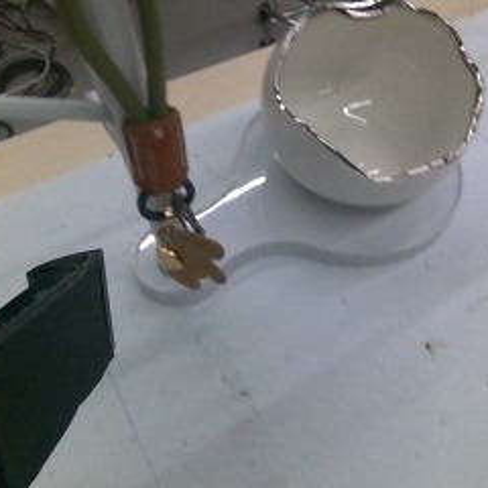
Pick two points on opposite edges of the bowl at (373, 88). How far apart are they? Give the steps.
Actual size ≈ 13.1 cm
Opposite edges: (263, 104), (480, 104)
Size in the image = 480 − 263 = 217 px
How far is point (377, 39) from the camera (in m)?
0.288
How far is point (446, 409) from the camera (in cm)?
25.0
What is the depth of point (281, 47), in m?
0.255
